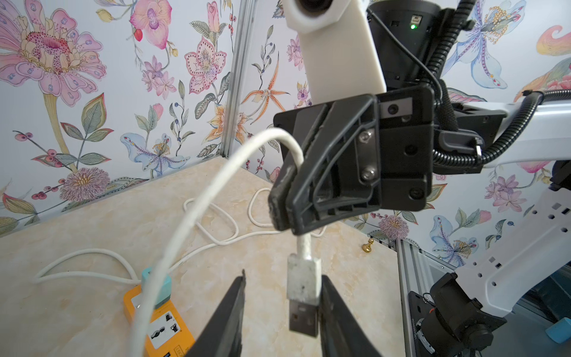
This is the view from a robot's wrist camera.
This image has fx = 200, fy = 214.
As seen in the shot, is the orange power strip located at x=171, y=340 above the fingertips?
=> No.
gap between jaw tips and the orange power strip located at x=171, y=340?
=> Around 284 millimetres, I'd say.
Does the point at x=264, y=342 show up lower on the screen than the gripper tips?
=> Yes.
